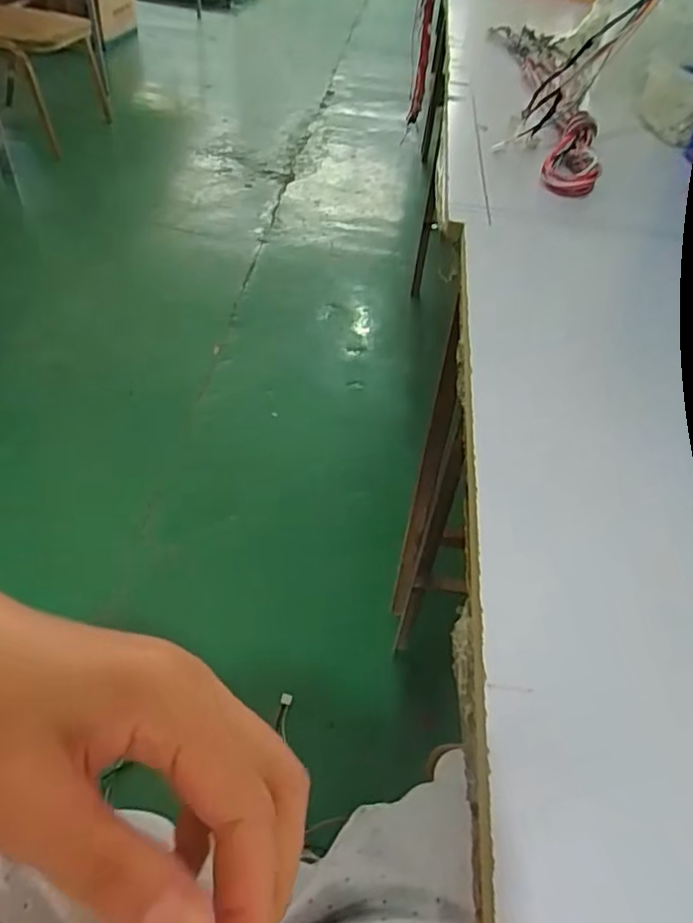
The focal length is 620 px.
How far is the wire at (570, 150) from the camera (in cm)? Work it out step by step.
Endpoints: (593, 118), (555, 194)
Actual size: about 10.0 cm
Size in the image = sqrt((593 - 555)^2 + (194 - 118)^2) = 85 px
Distance = focal length * actual size / size in the image = 620 * 10.0 / 85 = 72.9 cm
